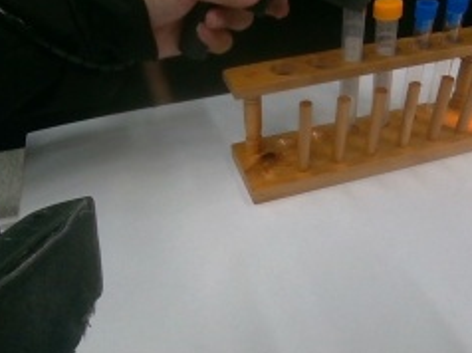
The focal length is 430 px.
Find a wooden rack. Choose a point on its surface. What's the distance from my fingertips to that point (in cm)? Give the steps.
Where the fingertips would meet: pixel (299, 215), depth: about 11.2 cm
Wooden rack: pixel (320, 155), depth: about 36.0 cm
Ahead = object depth - fingertip depth = 36.0 - 11.2 = 24.8 cm
Right of the fingertips: about 3.7 cm
Down from the fingertips: about -3.5 cm
Distance = sqrt(ahead^2 + right^2 + down^2) = sqrt(24.8^2 + 3.7^2 + (-3.5)^2) = 25.3 cm
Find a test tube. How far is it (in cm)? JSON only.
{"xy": [389, 2], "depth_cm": 32.1}
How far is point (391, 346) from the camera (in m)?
0.244
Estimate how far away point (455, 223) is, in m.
0.315
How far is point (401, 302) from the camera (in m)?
0.266
